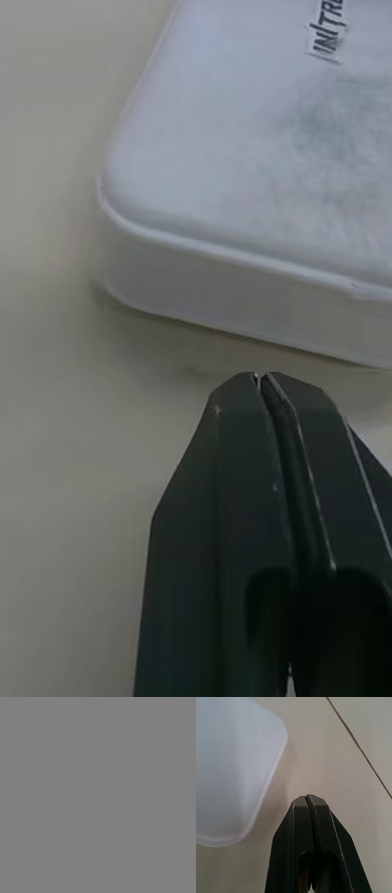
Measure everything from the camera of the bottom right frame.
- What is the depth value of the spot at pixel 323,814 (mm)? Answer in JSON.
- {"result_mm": 68}
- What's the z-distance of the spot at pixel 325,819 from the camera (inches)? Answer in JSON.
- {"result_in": 2.6}
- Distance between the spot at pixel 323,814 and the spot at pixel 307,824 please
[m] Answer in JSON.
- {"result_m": 0.009}
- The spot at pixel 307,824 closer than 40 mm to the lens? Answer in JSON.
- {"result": false}
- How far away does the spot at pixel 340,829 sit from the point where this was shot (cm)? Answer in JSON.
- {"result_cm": 6.4}
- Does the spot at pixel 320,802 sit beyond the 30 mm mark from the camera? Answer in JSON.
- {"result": true}
